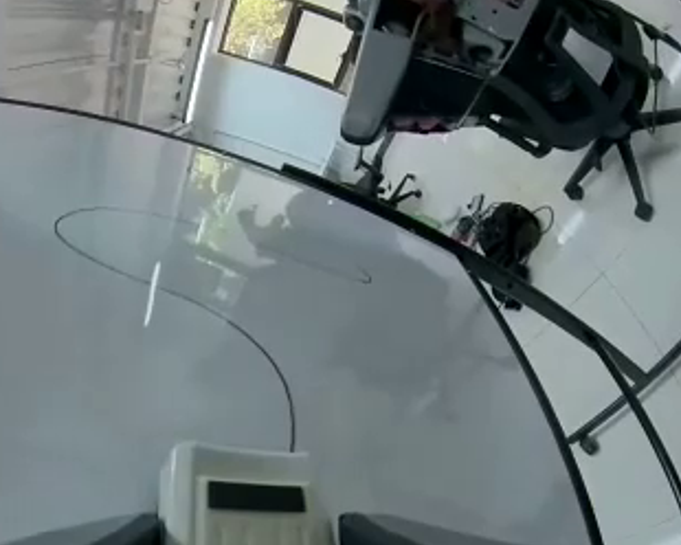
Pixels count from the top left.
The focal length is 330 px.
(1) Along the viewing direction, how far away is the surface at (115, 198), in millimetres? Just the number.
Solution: 280
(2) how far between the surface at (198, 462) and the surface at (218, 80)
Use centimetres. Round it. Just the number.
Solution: 563
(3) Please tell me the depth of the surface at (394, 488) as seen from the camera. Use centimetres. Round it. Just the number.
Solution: 15
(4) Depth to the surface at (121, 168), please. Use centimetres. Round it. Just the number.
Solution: 34
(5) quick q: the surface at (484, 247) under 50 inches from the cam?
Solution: Nope
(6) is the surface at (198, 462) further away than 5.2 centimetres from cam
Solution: Yep
